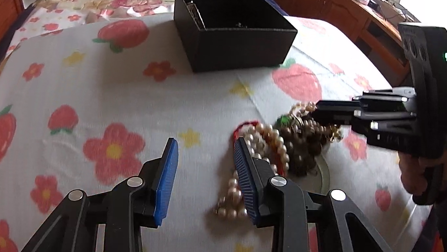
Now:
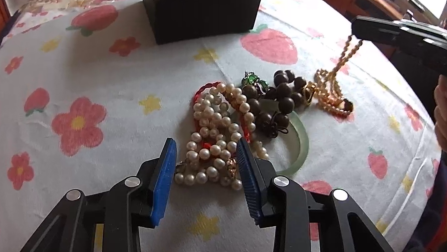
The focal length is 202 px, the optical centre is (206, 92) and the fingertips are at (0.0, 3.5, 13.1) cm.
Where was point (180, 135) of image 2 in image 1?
[221, 173]
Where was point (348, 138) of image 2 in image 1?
[360, 176]
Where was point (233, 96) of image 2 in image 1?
[271, 137]
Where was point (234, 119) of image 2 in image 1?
[272, 160]
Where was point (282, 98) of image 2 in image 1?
[311, 140]
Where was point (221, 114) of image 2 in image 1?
[260, 154]
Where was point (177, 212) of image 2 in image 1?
[219, 242]
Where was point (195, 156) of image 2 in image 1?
[238, 194]
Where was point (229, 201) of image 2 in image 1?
[263, 233]
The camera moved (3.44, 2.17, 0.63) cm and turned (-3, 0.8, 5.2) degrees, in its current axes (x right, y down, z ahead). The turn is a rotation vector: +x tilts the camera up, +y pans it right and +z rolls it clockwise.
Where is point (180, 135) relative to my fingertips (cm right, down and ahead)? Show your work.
Match in image 1: (221, 173)
Lens distortion: small
Corrected for the turn = (221, 173) rotated by (3, -0.8, -5.2) degrees = (225, 159)
Shift in x = 225 - 180 = 45 px
Pixels from centre = 225 - 206 = 19 px
Depth = (focal length · move right - pixels from centre · move ahead) / shift = (202 · 3.44 - 19 · 0.63) / 45 = (694.88 - 11.97) / 45 = 682.91 / 45 = 15.2 cm
Right of the camera = (x - centre x) · depth / focal length = (180 - 206) · 15.2 / 202 = -2.0 cm
Down from the camera = (y - centre y) · depth / focal length = (135 - 92) · 15.2 / 202 = 3.2 cm
From the fingertips = (right, down, depth) - fingertips = (-2.0, 3.2, 15.2) - (0.0, 3.5, 13.1) = (-2.0, -0.3, 2.1) cm
Would the fingertips close on that exact spot? no
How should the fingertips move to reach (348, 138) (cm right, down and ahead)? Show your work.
Match in image 1: (360, 176)
Lens distortion: too large to triangulate
Estimated depth ≈ 16.0 cm
Right of the camera ≈ 14.0 cm
Down from the camera ≈ 4.5 cm
From the fingertips = (right, down, depth) - fingertips = (14.0, 4.5, 16.0) - (0.0, 3.5, 13.1) = (14.0, 1.0, 2.9) cm
Would the fingertips close on that exact spot? no
